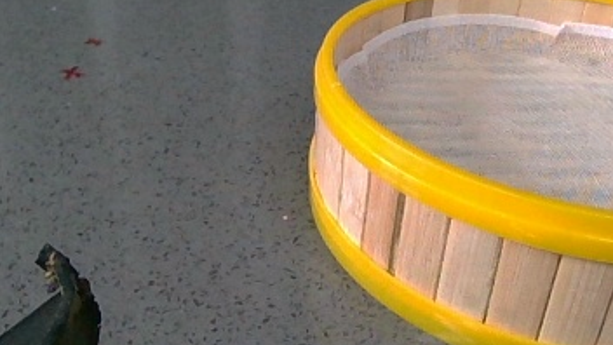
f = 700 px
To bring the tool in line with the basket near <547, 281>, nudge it right.
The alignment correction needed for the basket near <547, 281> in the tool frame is 2 in to the right and 3 in down.
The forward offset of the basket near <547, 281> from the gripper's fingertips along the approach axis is 4 in.
